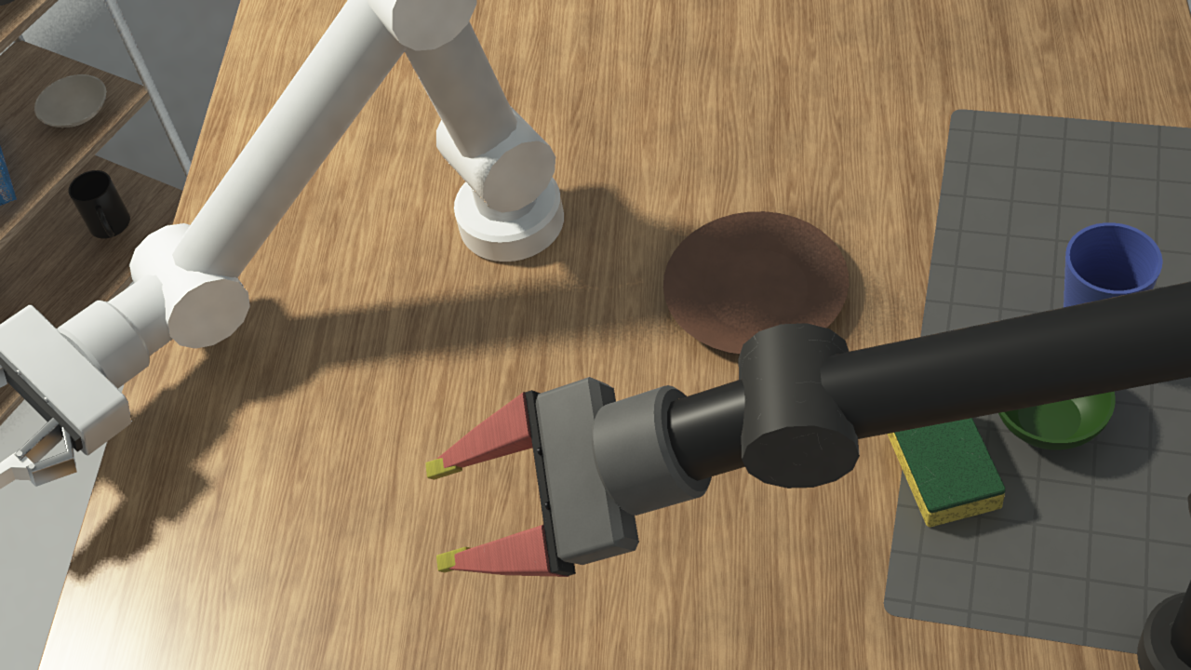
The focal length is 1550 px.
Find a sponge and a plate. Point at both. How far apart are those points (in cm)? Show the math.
Sponge: pixel (949, 471), depth ≈ 119.6 cm
Plate: pixel (754, 278), depth ≈ 136.5 cm
Gap across the image ≈ 20.4 cm
Depth gap = 136.5 − 119.6 = 16.9 cm
Straight-line distance = √(gap across the image² + depth gap²) = √(20.4² + 16.9²) = 26.5 cm
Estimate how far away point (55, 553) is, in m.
2.414
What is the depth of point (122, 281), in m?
2.726
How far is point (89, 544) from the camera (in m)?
1.278
